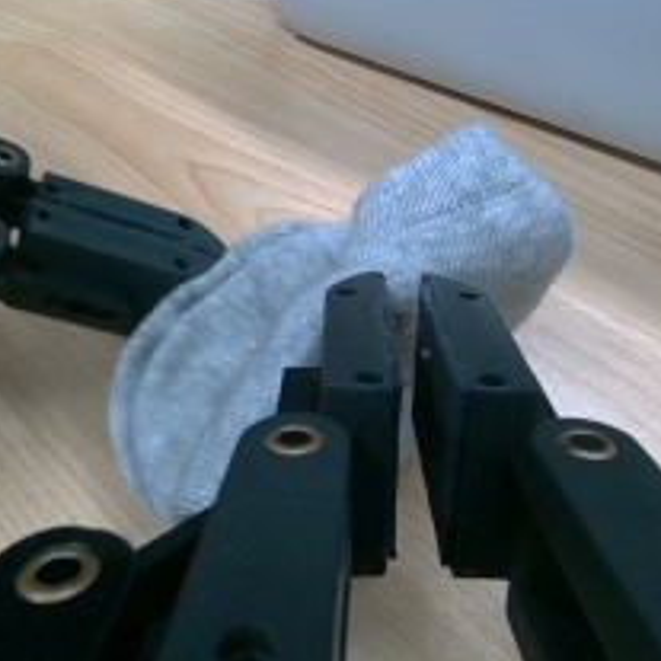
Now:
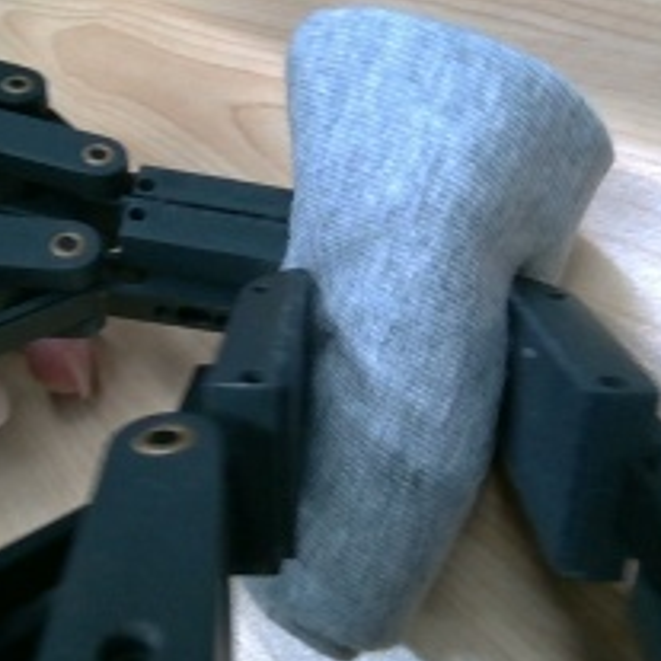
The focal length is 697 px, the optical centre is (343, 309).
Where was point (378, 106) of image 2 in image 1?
[391, 208]
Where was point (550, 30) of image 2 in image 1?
hidden
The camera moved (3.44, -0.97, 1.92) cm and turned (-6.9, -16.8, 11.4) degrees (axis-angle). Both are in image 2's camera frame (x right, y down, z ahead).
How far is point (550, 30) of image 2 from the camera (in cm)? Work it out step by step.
In image 1: hidden, so can't triangulate
Estimated depth ~ 14.4 cm
